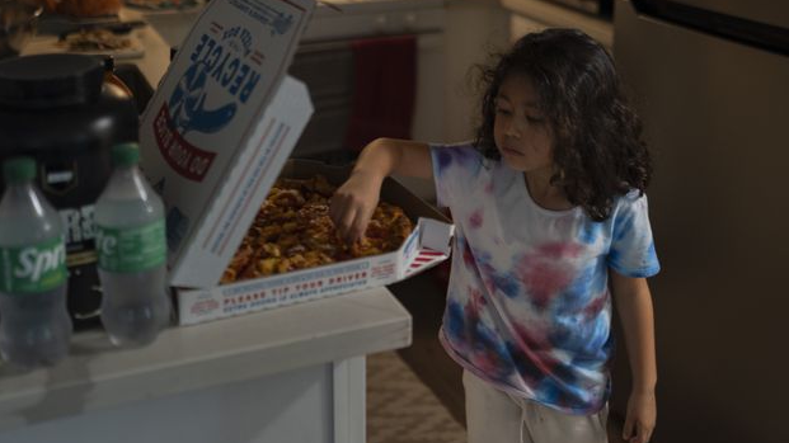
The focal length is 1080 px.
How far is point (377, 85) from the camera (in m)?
3.428
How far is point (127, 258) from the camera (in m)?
0.940
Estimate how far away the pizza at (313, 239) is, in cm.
117.2
